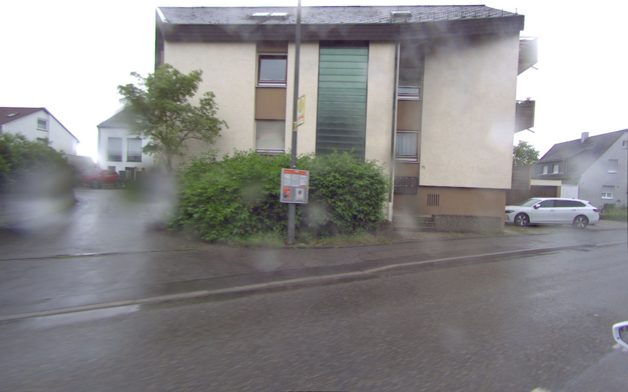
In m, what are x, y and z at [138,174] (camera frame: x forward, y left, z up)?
(27.99, 15.46, 1.95)

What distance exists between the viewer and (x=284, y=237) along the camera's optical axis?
891 centimetres

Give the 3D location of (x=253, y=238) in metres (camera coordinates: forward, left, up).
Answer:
(8.36, 1.63, -1.00)

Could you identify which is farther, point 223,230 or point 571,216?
point 571,216

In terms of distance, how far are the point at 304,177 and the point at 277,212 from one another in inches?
51.8

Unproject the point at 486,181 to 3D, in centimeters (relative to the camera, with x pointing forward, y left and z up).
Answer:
(1410, -744, 72)

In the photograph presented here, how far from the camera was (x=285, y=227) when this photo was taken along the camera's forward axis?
9.20m

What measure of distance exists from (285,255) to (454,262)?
407cm

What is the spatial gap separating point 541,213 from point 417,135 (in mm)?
7668

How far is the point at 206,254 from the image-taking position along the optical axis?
8.42 m

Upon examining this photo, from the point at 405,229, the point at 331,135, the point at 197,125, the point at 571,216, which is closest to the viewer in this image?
the point at 197,125

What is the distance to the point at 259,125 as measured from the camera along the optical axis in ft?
44.4

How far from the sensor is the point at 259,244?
26.7 feet

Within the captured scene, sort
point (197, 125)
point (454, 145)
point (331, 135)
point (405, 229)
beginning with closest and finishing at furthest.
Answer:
point (197, 125)
point (405, 229)
point (331, 135)
point (454, 145)

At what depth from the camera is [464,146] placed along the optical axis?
1414cm

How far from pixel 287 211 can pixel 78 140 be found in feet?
164

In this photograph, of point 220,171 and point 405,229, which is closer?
point 220,171

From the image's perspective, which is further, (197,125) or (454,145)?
(454,145)

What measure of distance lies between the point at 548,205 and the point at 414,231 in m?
9.36

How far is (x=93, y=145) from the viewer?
32963mm

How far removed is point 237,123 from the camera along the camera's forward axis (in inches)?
524

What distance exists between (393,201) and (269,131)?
622 centimetres

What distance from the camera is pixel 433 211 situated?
47.4ft
